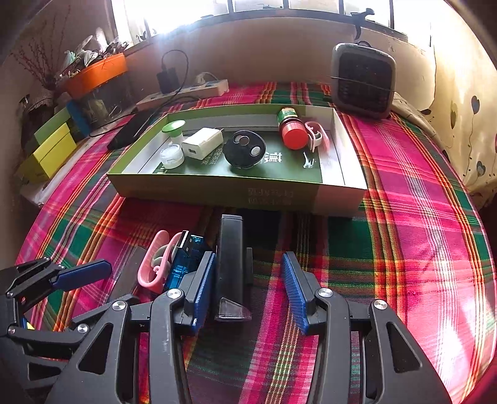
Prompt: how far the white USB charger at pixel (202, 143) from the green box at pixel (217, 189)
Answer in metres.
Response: It's about 0.082 metres.

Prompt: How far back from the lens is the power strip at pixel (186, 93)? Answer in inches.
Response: Depth: 14.9 inches.

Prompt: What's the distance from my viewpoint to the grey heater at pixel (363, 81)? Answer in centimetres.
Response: 22.0 centimetres or so.

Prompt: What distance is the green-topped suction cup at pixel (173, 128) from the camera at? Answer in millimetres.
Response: Somewhere near 213 millimetres.

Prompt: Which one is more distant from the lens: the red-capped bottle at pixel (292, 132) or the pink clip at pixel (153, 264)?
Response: The red-capped bottle, by depth.

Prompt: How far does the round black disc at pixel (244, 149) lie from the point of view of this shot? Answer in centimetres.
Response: The depth is 18.5 centimetres.

